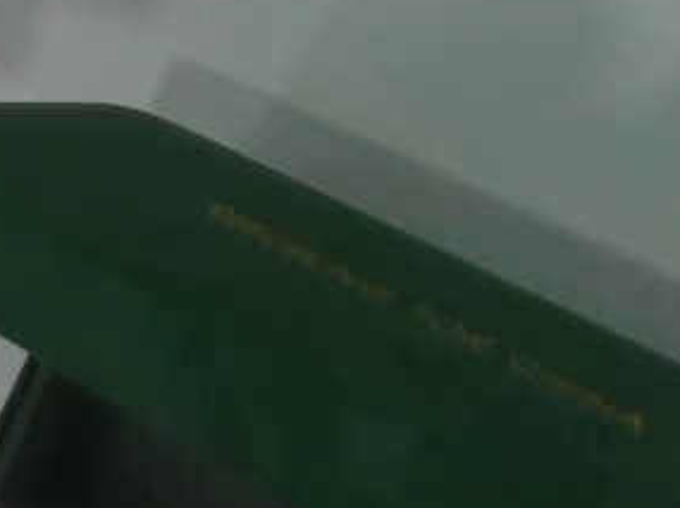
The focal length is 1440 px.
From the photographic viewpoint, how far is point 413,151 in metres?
0.246

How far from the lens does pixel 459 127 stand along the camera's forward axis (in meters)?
0.243

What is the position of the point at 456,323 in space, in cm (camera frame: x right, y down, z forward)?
(1.6, 0.9, 19.7)

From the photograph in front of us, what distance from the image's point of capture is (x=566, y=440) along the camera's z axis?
6.76 inches

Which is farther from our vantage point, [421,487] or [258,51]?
[258,51]

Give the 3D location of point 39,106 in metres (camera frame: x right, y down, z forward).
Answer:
(-0.047, -0.023, 0.237)

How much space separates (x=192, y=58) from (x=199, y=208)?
0.210 ft

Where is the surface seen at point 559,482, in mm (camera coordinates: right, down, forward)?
(25, 26, 163)

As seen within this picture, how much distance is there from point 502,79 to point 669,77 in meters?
0.028

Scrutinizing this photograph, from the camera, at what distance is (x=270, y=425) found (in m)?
0.174

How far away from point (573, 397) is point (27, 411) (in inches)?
4.61

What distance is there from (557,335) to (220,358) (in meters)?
0.053

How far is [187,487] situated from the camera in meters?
0.253

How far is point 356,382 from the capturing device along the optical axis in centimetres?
17.2

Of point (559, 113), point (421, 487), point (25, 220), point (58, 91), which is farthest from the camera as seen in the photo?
point (58, 91)

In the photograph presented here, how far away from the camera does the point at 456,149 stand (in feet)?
0.796

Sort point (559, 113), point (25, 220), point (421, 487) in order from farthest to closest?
point (559, 113) > point (25, 220) > point (421, 487)

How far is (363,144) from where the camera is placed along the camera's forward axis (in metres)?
0.250

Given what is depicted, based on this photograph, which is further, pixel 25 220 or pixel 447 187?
pixel 447 187

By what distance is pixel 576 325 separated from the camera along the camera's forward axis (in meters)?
0.213

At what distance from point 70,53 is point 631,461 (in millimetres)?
154

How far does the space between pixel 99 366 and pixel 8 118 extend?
5.7 cm

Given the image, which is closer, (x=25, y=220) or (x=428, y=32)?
(x=25, y=220)
